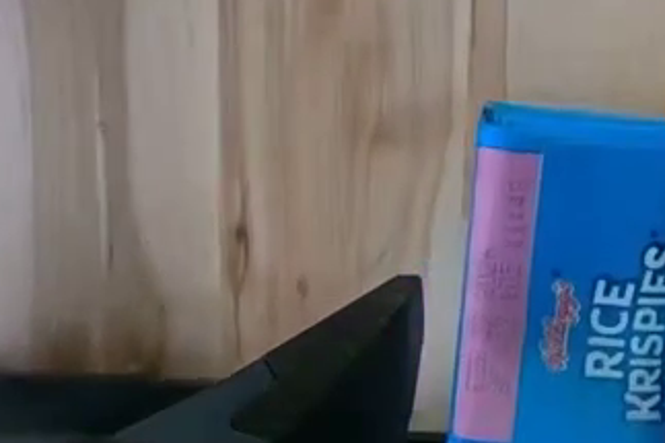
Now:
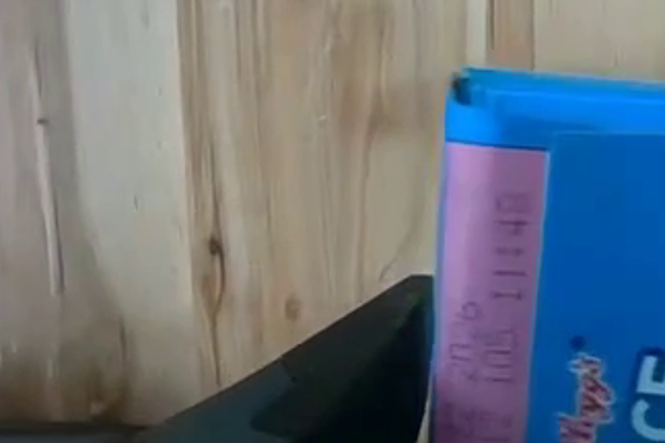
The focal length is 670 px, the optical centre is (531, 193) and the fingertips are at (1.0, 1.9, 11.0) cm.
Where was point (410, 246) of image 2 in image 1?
[402, 235]
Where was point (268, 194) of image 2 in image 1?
[287, 192]
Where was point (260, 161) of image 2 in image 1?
[281, 165]
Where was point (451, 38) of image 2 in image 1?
[441, 70]
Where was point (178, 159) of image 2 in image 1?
[214, 161]
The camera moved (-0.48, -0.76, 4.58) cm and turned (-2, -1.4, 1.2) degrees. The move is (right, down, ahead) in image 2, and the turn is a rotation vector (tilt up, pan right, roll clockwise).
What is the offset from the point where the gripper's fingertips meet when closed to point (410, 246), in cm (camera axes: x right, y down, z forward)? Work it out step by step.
Same point in image 1: (402, 235)
Lens distortion: small
Without the rotation = (402, 235) rotated by (2, 1.4, -1.2) degrees = (420, 214)
Parallax in y = 214 - 246 = -32 px
Pixels from centre = 214 - 193 = 21 px
Depth = (focal length * move down - pixels from centre * move ahead) / parallax = (670 * (-0.76) - 21 * 4.58) / (-32) = (-509.2 - 96.18) / (-32) = -605.38 / (-32) = 18.9 cm
Right of the camera = (x - centre x) * depth / focal length = (410 - 531) * 18.9 / 670 = -3.4 cm
Down from the camera = (y - centre y) * depth / focal length = (246 - 193) * 18.9 / 670 = 1.5 cm
Offset = (right, down, depth) - fingertips = (-3.4, 1.5, 18.9) - (1.0, 1.9, 11.0) = (-4.4, -0.4, 7.9) cm
Is that point where the fingertips would close? no
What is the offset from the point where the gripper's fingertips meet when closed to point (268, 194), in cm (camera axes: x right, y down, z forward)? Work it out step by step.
Same point in image 1: (287, 192)
Lens distortion: small
Without the rotation = (287, 192) rotated by (2, 1.4, -1.2) degrees = (305, 174)
Parallax in x = 305 - 268 = 37 px
Pixels from centre = 305 - 531 = -226 px
Depth = (focal length * move right - pixels from centre * move ahead) / parallax = (670 * (-0.48) - (-226) * 4.58) / 37 = (-321.6 - (-1035.08)) / 37 = 713.48 / 37 = 19.3 cm
Right of the camera = (x - centre x) * depth / focal length = (268 - 531) * 19.3 / 670 = -7.6 cm
Down from the camera = (y - centre y) * depth / focal length = (194 - 193) * 19.3 / 670 = 0.0 cm
Offset = (right, down, depth) - fingertips = (-7.6, 0.0, 19.3) - (1.0, 1.9, 11.0) = (-8.6, -1.9, 8.3) cm
Is that point where the fingertips would close? no
